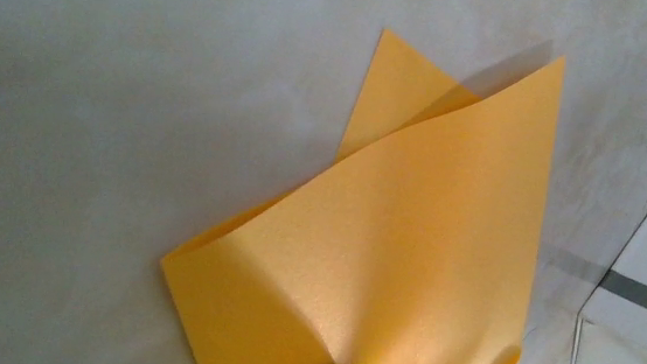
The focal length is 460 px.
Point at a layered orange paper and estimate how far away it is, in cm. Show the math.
Pixel: (391, 265)
Opposite edges: (333, 362), (384, 32)
Apparent span = √((384 - 333)² + (362 - 32)²) = 334 px
True span ≈ 5.8 cm
Distance from the camera = focal length · true span / apparent span = 460 · 5.8 / 334 = 8.0 cm
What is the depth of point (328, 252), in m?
0.075
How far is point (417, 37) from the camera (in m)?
0.072
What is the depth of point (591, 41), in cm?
11.6
